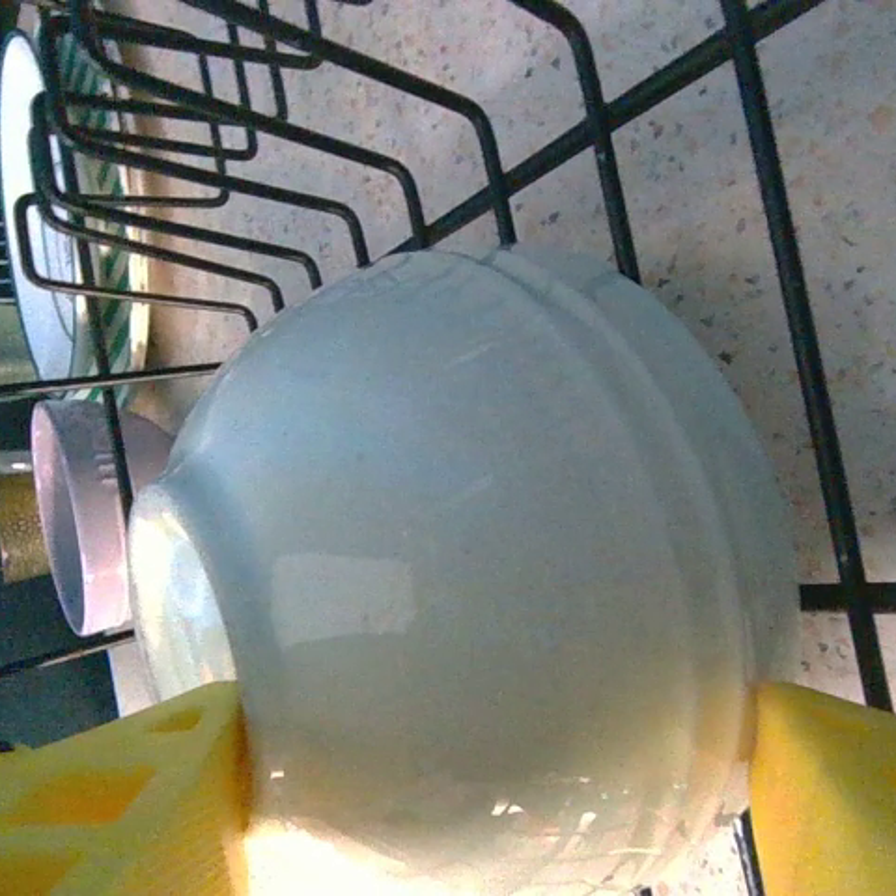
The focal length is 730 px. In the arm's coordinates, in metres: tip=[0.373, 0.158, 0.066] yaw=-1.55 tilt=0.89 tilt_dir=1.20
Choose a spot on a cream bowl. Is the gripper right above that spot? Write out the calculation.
Cream bowl: at (478, 596)
Going straight down, the gripper lands at: (511, 726)
Offset right in the picture ≈ 0.007 m, after correcting for the viewing angle (in raw pixels, the point is left of the landing spot)
Offset up in the picture ≈ 0.023 m
Picture right, in the arm's axes = (cos(yaw), sin(yaw)) = (cos(-1.55), sin(-1.55)) = (0.021, -1.000)
Picture up, in the arm's axes = (-sin(yaw), cos(yaw)) = (1.000, 0.021)
Move = offset right × picture right + offset up × picture up = 0.007 × (0.021, -1.000) + 0.023 × (1.000, 0.021) = (0.023, -0.007) m
Goal = tip + move = (0.373, 0.158) + (0.023, -0.007) = (0.396, 0.151) m
Length of the move = √(0.023² + (-0.007)²) = 0.024 m
Lined up (within 0.02 m)? 0.024 ≥ 0.02, so no
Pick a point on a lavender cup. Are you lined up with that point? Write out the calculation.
Lavender cup: at (77, 506)
Going straight down, the gripper lands at: (511, 726)
Offset right in the picture ≈ -0.281 m
Offset up in the picture ≈ -0.018 m, after correcting for the viewing angle (in raw pixels, the point is above the landing spot)
Picture right, in the arm's axes = (cos(yaw), sin(yaw)) = (cos(-1.55), sin(-1.55)) = (0.021, -1.000)
Picture up, in the arm's axes = (-sin(yaw), cos(yaw)) = (1.000, 0.021)
Move = offset right × picture right + offset up × picture up = -0.281 × (0.021, -1.000) + (-0.018) × (1.000, 0.021) = (-0.024, 0.281) m
Goal = tip + move = (0.373, 0.158) + (-0.024, 0.281) = (0.349, 0.439) m
Length of the move = √((-0.024)² + 0.281²) = 0.282 m
Lined up (within 0.02 m)? 0.282 ≥ 0.02, so no
